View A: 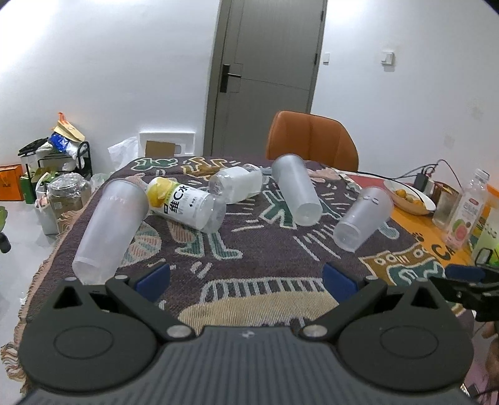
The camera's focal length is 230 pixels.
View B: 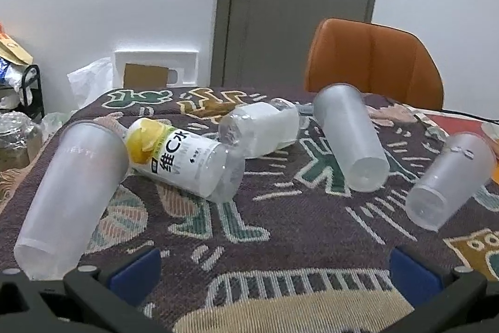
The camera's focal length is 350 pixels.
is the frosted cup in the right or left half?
left
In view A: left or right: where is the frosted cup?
left
